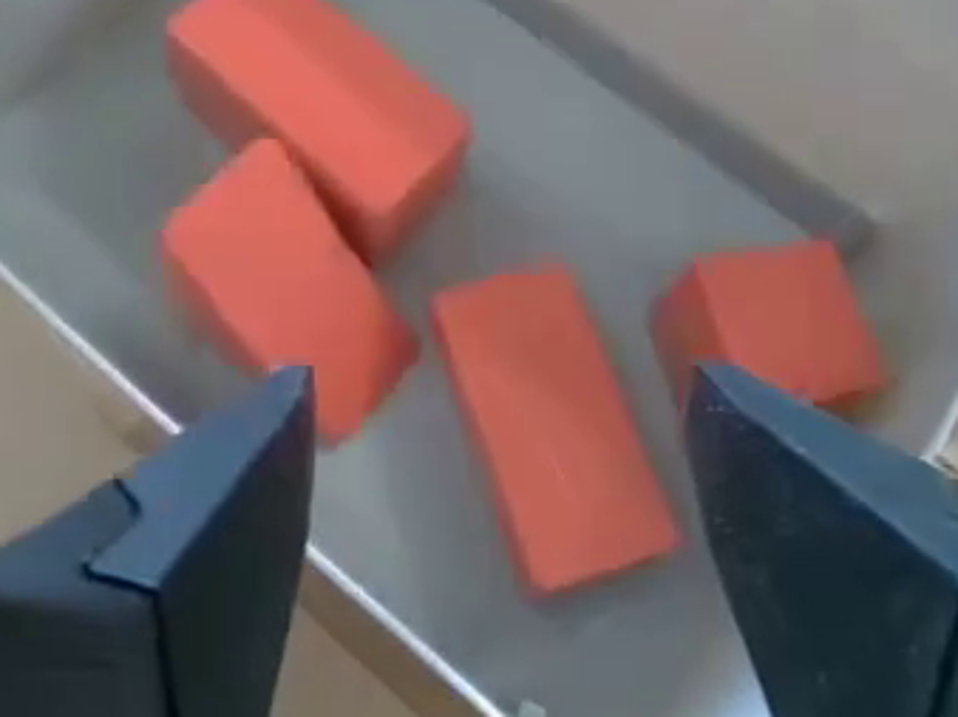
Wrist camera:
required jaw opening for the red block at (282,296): 30 mm
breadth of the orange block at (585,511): 30 mm
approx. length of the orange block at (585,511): 60 mm
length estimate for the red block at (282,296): 52 mm
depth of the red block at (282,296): 169 mm
